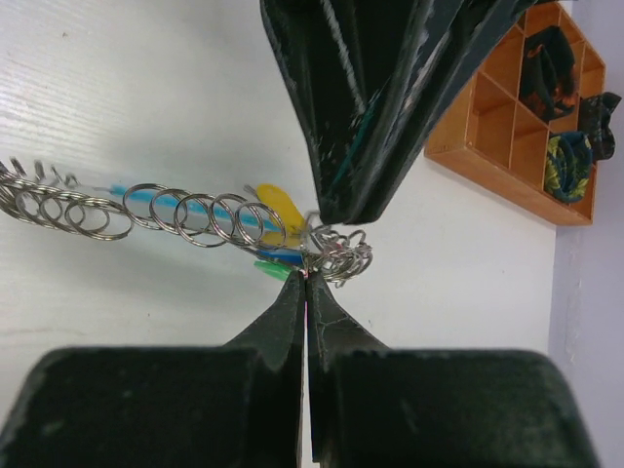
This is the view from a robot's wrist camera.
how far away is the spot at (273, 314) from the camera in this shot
about 98 mm
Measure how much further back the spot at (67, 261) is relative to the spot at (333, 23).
about 112 mm
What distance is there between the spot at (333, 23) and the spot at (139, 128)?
about 177 mm
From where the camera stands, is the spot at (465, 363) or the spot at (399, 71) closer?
the spot at (465, 363)
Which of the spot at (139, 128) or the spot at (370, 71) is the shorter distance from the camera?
the spot at (370, 71)
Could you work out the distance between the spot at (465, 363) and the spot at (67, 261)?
about 241 mm
